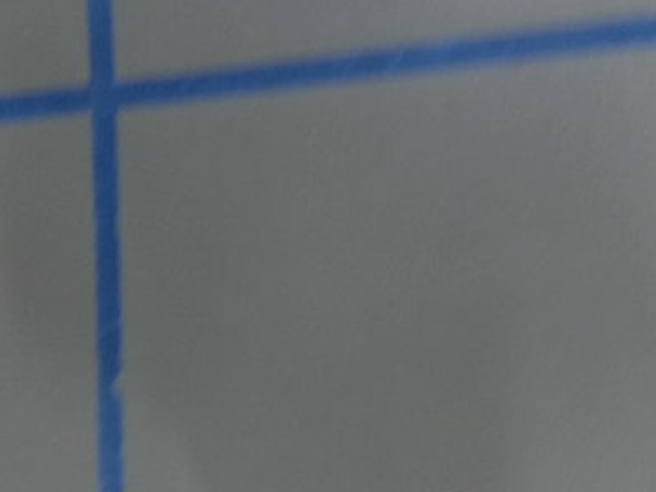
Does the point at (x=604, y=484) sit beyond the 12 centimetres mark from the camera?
Yes

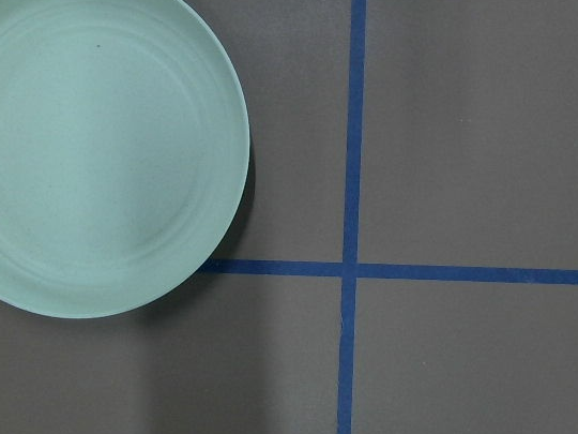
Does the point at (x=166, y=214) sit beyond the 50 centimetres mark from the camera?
No

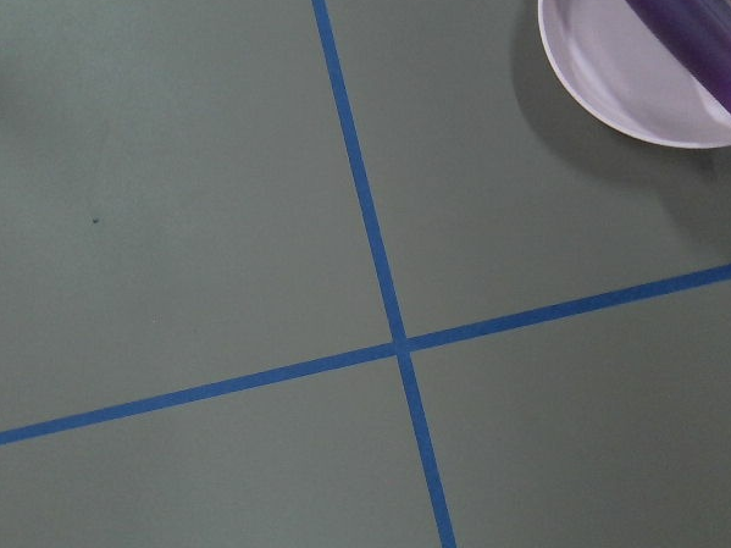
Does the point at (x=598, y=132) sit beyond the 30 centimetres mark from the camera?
Yes

